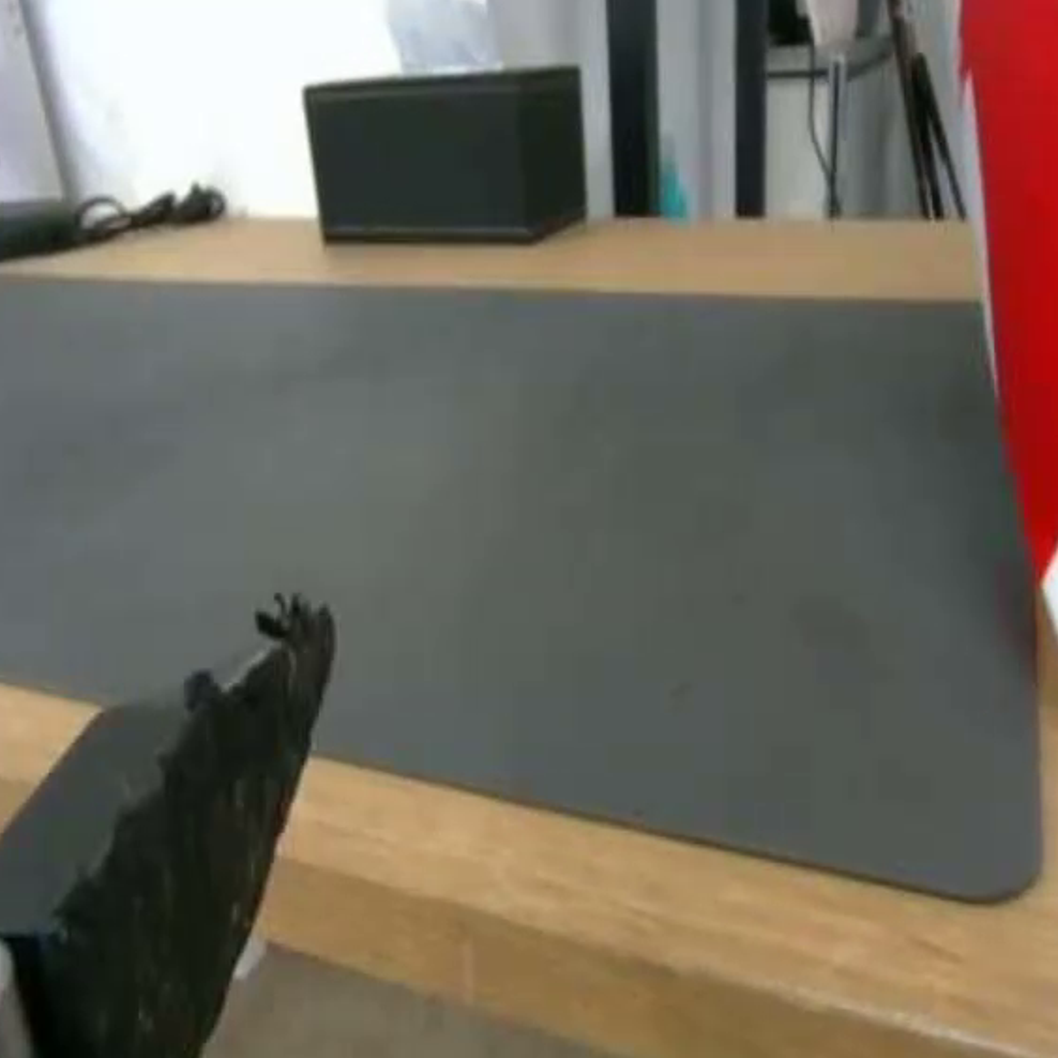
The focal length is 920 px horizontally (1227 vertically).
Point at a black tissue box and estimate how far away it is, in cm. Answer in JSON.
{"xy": [424, 156], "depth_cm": 74.6}
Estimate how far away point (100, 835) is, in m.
0.08
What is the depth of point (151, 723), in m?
0.09
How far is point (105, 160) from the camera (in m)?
1.02
